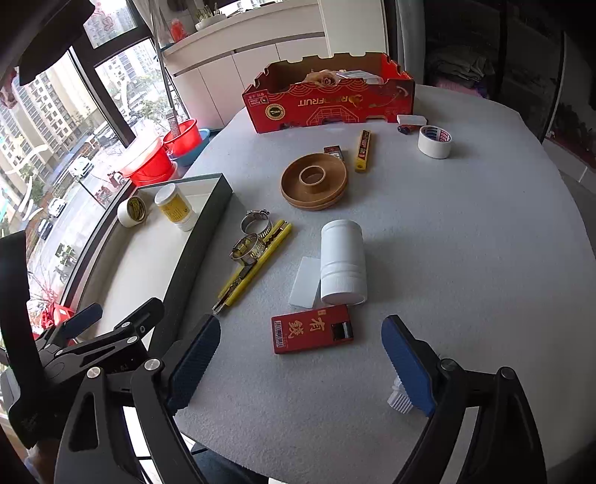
Judging from the image, the red card box at pixel (x=312, y=328) is about 6.8 centimeters long.
The breadth of the red card box at pixel (x=312, y=328) is about 3.4 centimeters.
